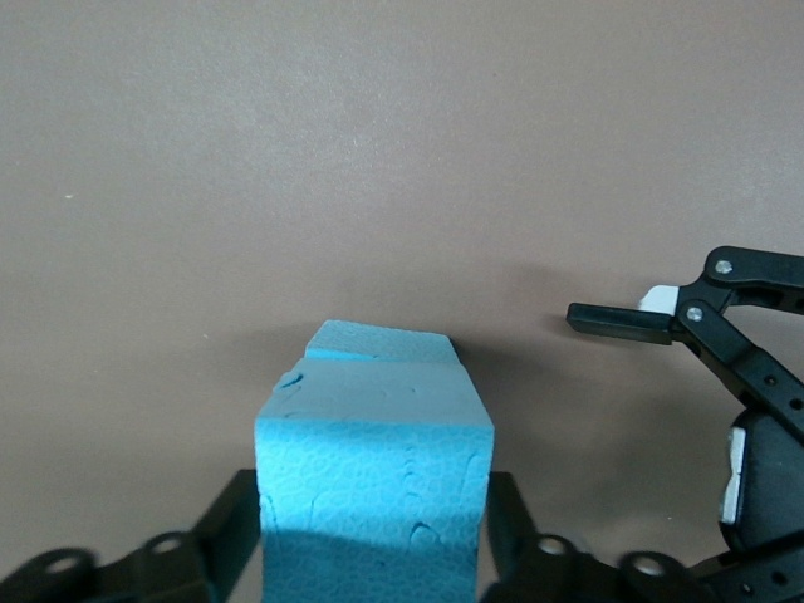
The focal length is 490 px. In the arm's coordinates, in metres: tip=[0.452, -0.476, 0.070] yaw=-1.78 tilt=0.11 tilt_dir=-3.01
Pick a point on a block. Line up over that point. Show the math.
Block: at (374, 446)
Spot straight below the gripper: (375, 491)
Gap right in the picture ~ 0.002 m
Gap up in the picture ~ 0.036 m
Picture right, in the arm's axes = (cos(yaw), sin(yaw)) = (cos(-1.78), sin(-1.78)) = (-0.208, -0.978)
Picture up, in the arm's axes = (-sin(yaw), cos(yaw)) = (0.978, -0.208)
Move = gap right * picture right + gap up * picture up = 0.002 * (-0.208, -0.978) + 0.036 * (0.978, -0.208) = (0.035, -0.009) m
New position = tip + move = (0.452, -0.476) + (0.035, -0.009) = (0.487, -0.485) m
Length of the move = sqrt(0.035**2 + (-0.009)**2) = 0.036 m
Lined up before the move (within 0.02 m)? 0.036 >= 0.02, so no
